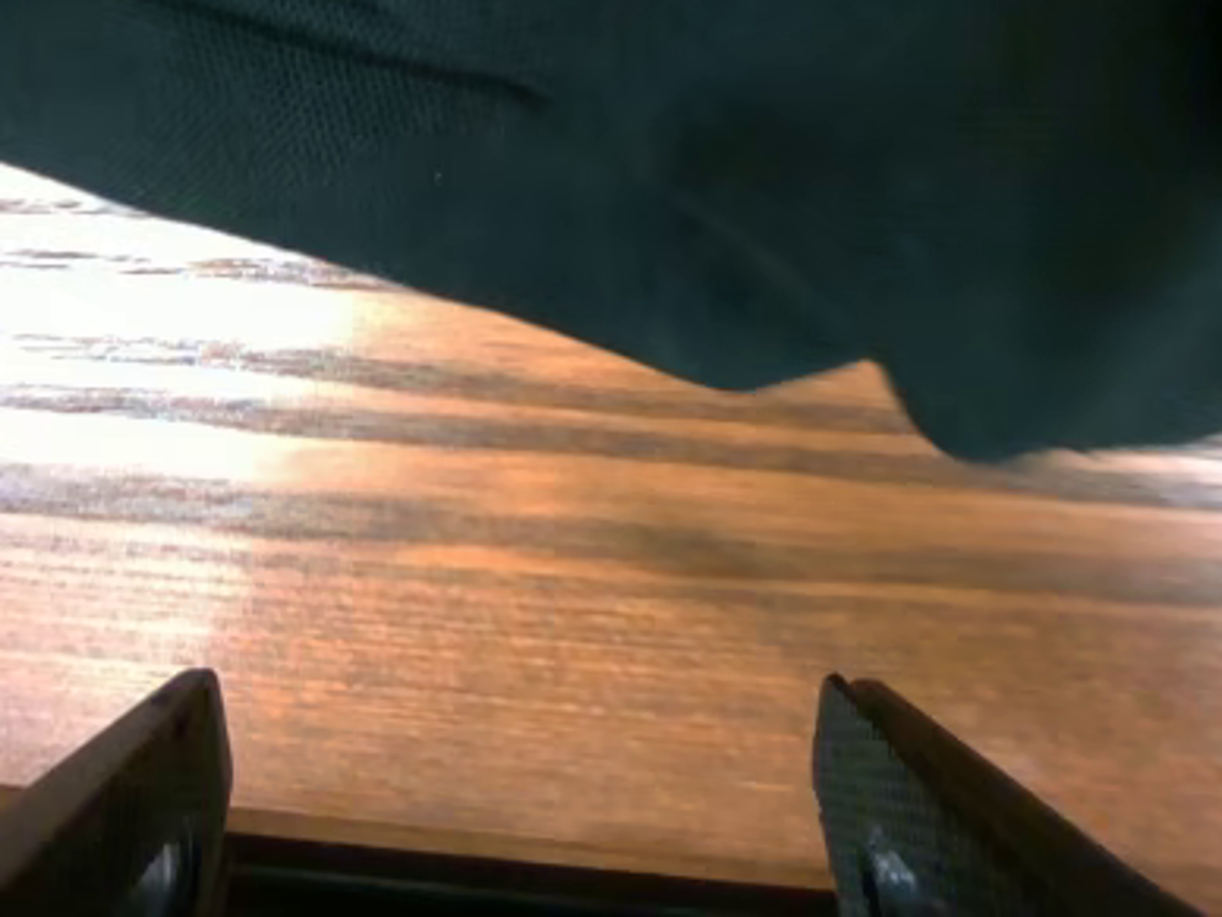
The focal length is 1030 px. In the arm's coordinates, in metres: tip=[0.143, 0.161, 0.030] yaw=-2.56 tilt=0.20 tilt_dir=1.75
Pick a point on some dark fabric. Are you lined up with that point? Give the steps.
Dark fabric: at (1006, 86)
Where the gripper would land: (572, 422)
Offset right in the image ≈ 0.043 m
Offset up in the image ≈ 0.046 m
Image right, in the arm's axes = (cos(yaw), sin(yaw)) = (cos(-2.56), sin(-2.56)) = (-0.836, -0.549)
Image up, in the arm's axes = (-sin(yaw), cos(yaw)) = (0.549, -0.836)
Move = offset right · image right + offset up · image up = 0.043 · (-0.836, -0.549) + 0.046 · (0.549, -0.836) = (-0.011, -0.062) m
Target = tip + move = (0.143, 0.161) + (-0.011, -0.062) = (0.132, 0.099) m
Distance to move = √((-0.011)² + (-0.062)²) = 0.063 m
Lined up (within 0.02 m)? 0.063 ≥ 0.02, so no
